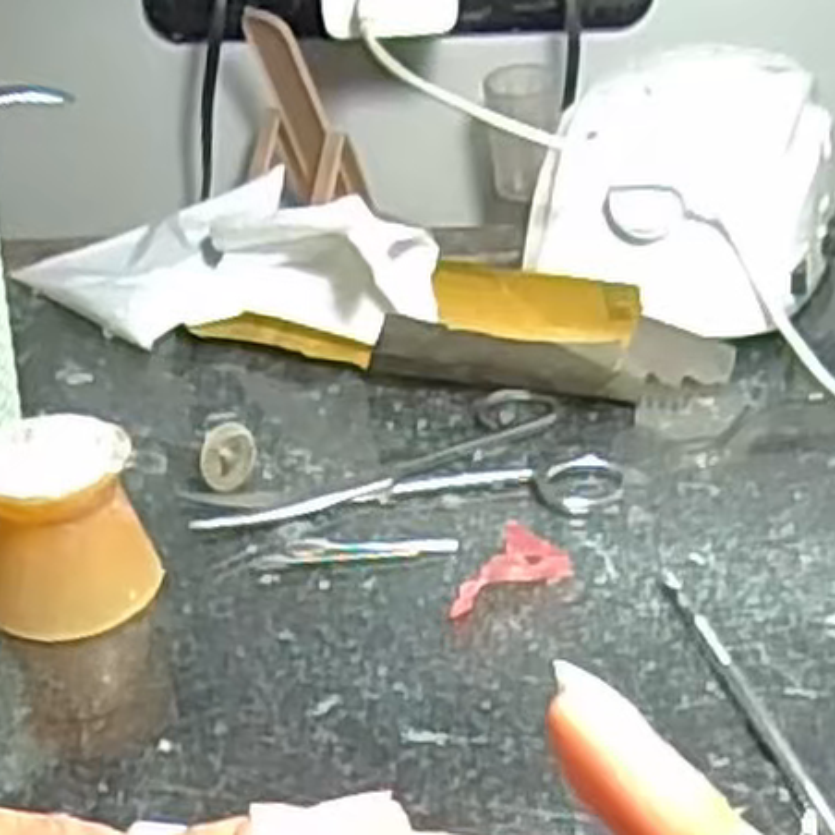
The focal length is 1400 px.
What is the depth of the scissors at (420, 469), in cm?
45.9
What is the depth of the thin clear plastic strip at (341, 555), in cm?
42.2
